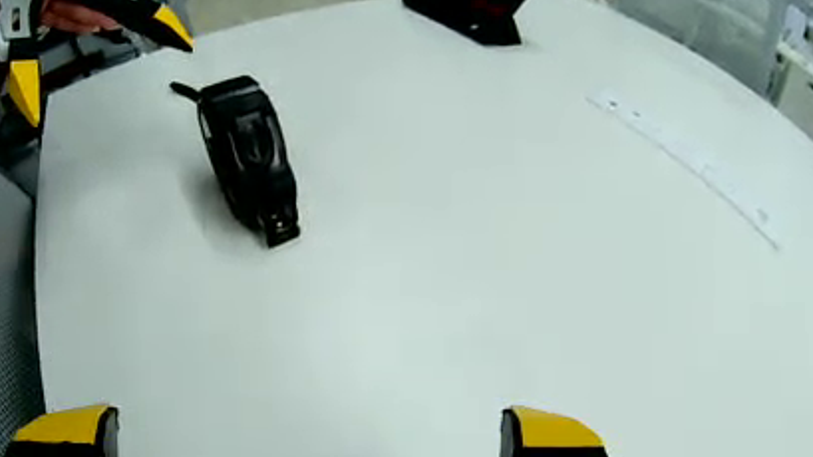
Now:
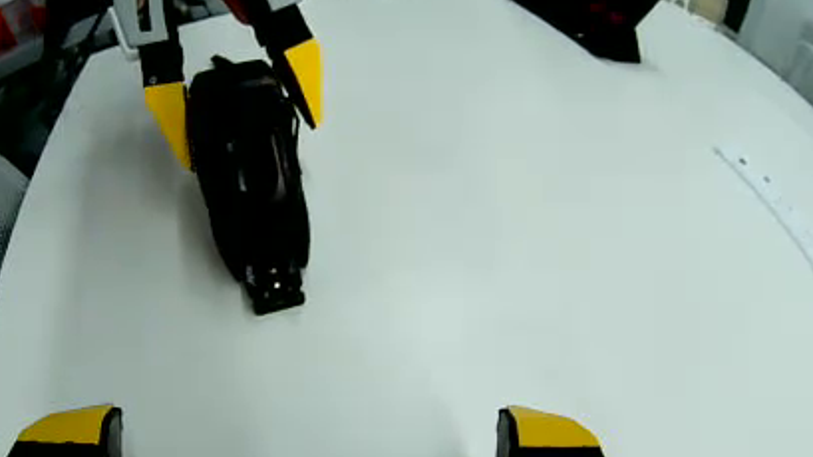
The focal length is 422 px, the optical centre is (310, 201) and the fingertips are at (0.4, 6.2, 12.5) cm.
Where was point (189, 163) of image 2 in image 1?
[207, 151]
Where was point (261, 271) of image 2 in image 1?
[266, 217]
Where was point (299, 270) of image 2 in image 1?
[296, 215]
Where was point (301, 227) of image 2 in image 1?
[290, 184]
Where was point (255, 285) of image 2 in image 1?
[268, 229]
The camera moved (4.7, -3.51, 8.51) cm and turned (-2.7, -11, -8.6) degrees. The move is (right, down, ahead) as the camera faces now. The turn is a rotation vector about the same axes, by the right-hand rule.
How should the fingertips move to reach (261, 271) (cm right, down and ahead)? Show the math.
Match in image 1: (266, 217)
Lens distortion: small
With the camera's turn undone = (266, 217) rotated by (2.7, 11, 8.6) degrees = (347, 196)
Disparity in x = 347 − 261 = 86 px
Pixels from centre = 347 − 310 = 37 px
Depth = (focal length × move right − pixels from centre × move ahead) ÷ disparity = (422 × 4.7 − 37 × 8.51) ÷ 86 = (1983.4 − 314.87) ÷ 86 = 1668.53 ÷ 86 = 19.4 cm
Right of the camera = (x − centre x) × depth ÷ focal length = (261 − 310) × 19.4 ÷ 422 = -2.3 cm
Down from the camera = (y − centre y) × depth ÷ focal length = (271 − 201) × 19.4 ÷ 422 = 3.2 cm
Offset = (right, down, depth) − fingertips = (-2.3, 3.2, 19.4) − (0.4, 6.2, 12.5) = (-2.7, -3.0, 6.9) cm
Between the fingers? no
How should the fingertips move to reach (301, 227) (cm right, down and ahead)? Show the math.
Match in image 1: (290, 184)
Lens distortion: small
With the camera's turn undone = (290, 184) rotated by (2.7, 11, 8.6) degrees = (376, 167)
Disparity in x = 376 − 301 = 75 px
Pixels from centre = 376 − 310 = 66 px
Depth = (focal length × move right − pixels from centre × move ahead) ÷ disparity = (422 × 4.7 − 66 × 8.51) ÷ 75 = (1983.4 − 561.66) ÷ 75 = 1421.74 ÷ 75 = 19.0 cm
Right of the camera = (x − centre x) × depth ÷ focal length = (301 − 310) × 19.0 ÷ 422 = -0.4 cm
Down from the camera = (y − centre y) × depth ÷ focal length = (227 − 201) × 19.0 ÷ 422 = 1.2 cm
Offset = (right, down, depth) − fingertips = (-0.4, 1.2, 19.0) − (0.4, 6.2, 12.5) = (-0.8, -5.0, 6.5) cm
Between the fingers? no
